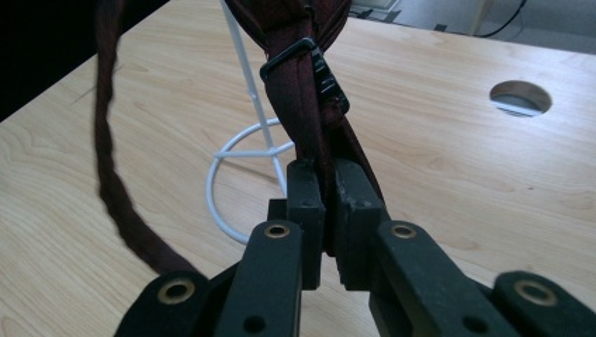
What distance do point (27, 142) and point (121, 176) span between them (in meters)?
0.17

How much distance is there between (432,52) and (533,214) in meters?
0.20

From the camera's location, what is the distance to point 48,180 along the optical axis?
1.052 feet

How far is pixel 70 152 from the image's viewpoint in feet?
1.12

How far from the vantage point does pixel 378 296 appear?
0.08 metres

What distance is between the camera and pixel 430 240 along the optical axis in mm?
69

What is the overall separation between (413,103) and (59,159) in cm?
38.4

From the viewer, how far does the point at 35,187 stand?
0.32m

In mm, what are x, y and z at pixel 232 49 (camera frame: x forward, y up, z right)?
(399, 157, -84)

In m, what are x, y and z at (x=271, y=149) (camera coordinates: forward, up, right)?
(0.251, 0.016, -0.020)

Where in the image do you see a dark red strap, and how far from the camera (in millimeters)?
[319, 118], 97 millimeters

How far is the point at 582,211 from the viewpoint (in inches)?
8.40

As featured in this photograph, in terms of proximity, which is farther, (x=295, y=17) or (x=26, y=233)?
(x=26, y=233)

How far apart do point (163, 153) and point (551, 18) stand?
5.340ft

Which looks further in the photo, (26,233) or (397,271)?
(26,233)

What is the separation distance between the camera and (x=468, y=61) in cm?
31.7

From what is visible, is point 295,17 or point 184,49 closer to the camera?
point 295,17

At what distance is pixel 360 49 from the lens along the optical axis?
0.35 meters
